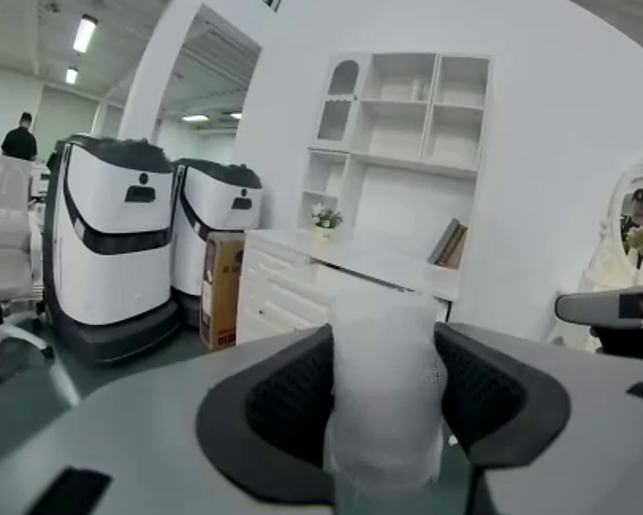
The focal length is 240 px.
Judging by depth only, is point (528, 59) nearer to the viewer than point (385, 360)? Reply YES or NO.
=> NO
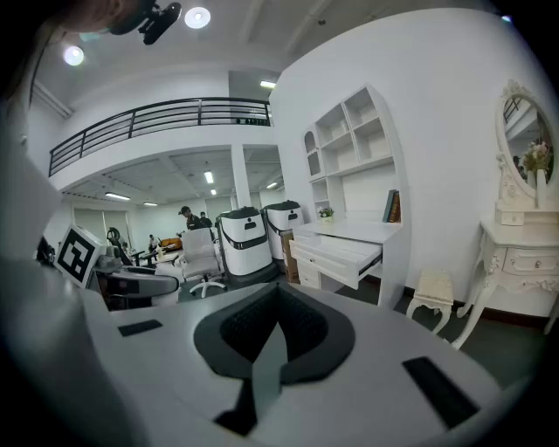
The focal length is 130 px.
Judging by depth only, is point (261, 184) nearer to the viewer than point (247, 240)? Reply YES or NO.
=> NO
